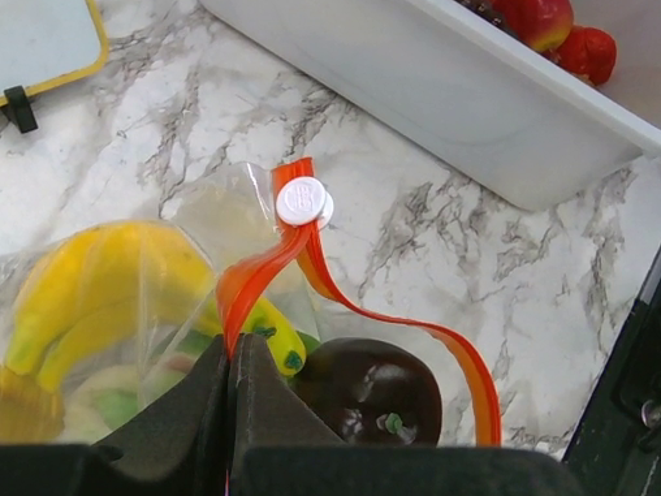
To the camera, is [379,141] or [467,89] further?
[379,141]

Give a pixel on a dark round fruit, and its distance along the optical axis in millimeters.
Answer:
[370,387], 214 millimeters

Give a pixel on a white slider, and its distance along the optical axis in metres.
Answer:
(305,201), 0.165 metres

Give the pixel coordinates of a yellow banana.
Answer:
(96, 283)

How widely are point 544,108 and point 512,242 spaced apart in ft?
0.441

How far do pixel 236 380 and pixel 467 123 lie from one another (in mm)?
393

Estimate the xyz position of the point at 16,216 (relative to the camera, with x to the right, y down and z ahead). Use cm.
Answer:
(-21.8, -2.2, 36.8)

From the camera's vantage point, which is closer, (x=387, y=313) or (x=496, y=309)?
(x=387, y=313)

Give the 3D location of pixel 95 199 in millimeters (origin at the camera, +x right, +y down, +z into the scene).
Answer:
(-171, -35, 395)

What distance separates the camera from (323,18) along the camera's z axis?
43.9 centimetres

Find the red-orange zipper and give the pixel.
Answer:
(275,258)

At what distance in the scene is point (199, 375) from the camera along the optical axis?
10.7 cm

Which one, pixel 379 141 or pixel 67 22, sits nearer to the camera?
pixel 67 22

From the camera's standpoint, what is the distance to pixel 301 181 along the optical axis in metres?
0.167

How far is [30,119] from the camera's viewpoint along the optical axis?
14.89 inches

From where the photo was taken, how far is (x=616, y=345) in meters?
0.504

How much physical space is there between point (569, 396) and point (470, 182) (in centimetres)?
19.7

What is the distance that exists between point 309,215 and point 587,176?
35.7cm

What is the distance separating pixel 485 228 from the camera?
20.06 inches

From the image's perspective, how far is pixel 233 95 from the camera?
47.7 centimetres

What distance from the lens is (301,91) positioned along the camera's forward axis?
1.655ft
